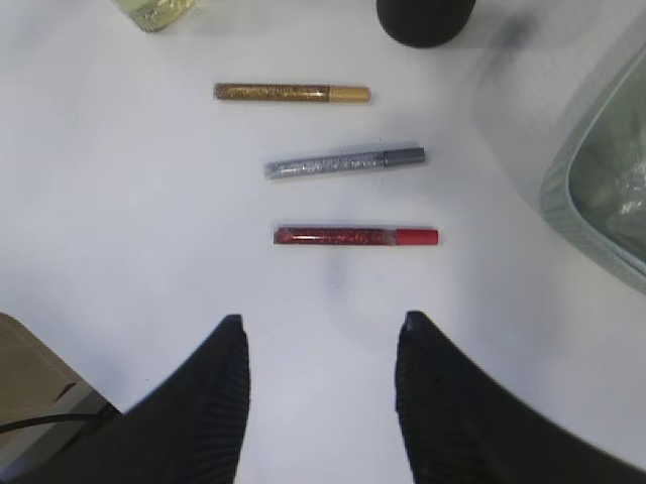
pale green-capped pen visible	No.
